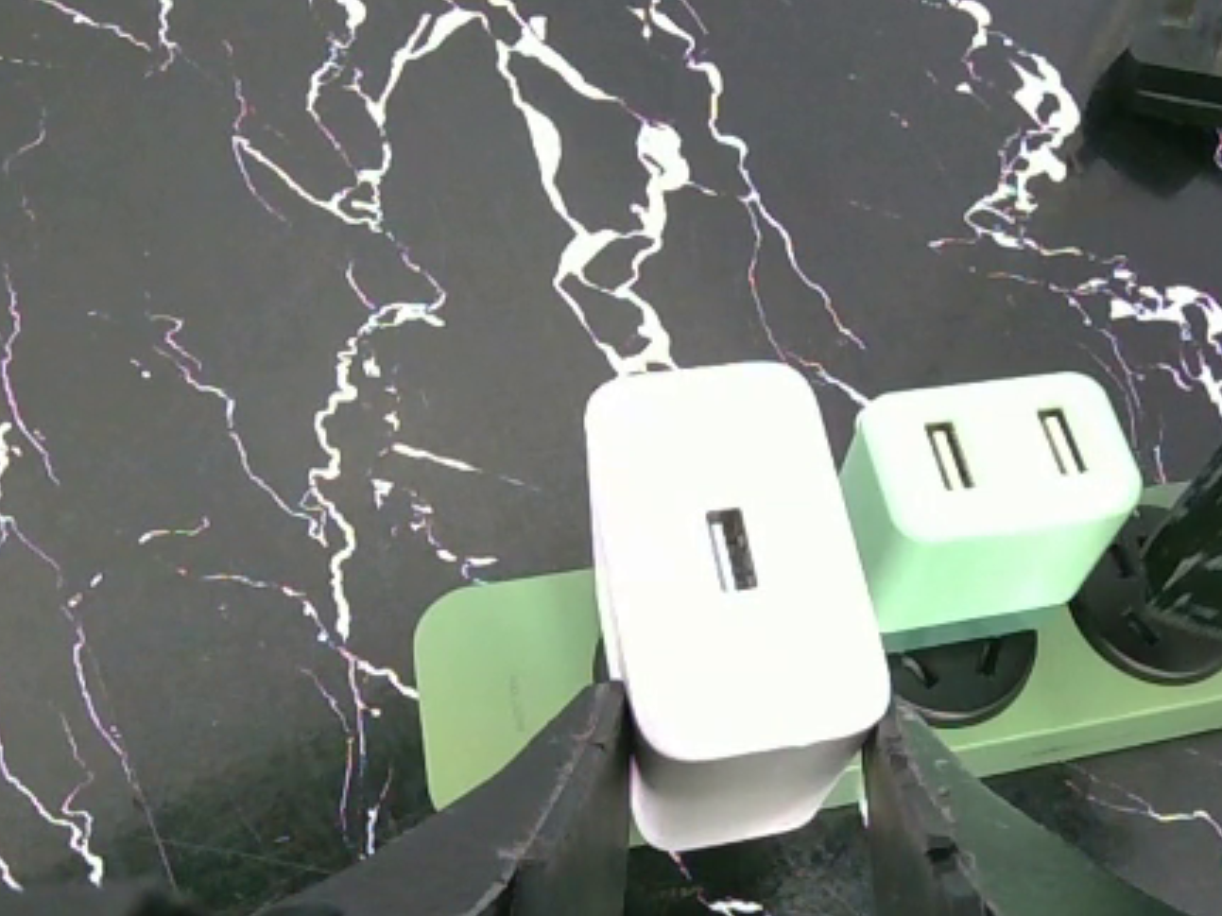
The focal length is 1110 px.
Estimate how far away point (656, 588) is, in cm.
13.6
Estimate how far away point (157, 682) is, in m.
0.209
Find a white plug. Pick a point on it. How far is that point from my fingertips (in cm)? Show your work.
Where the fingertips would meet: pixel (755, 735), depth: about 14.9 cm
White plug: pixel (730, 582), depth: about 13.9 cm
Ahead = object depth - fingertip depth = 13.9 - 14.9 = -1.0 cm
Right of the fingertips: about -0.3 cm
Down from the fingertips: about -2.0 cm
Distance = sqrt(ahead^2 + right^2 + down^2) = sqrt((-1.0)^2 + (-0.3)^2 + (-2.0)^2) = 2.3 cm
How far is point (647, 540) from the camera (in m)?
0.138
